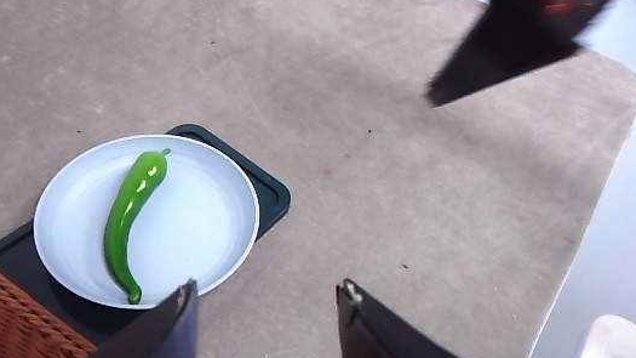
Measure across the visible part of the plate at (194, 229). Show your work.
Real span ≈ 20.5 cm
Opposite edges: (36, 249), (253, 191)
Apparent span = √((253 − 36)² + (249 − 191)²) = 225 px
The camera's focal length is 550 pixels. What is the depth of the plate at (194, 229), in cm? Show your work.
Depth = focal length × real span ÷ apparent span = 550 × 20.5 ÷ 225 = 50.1 cm
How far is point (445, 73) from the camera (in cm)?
32.6
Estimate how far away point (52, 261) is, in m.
0.48
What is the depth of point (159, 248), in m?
0.52
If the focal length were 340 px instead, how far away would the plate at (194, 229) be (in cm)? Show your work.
Depth = focal length × real span ÷ apparent span = 340 × 20.5 ÷ 225 = 31.0 cm
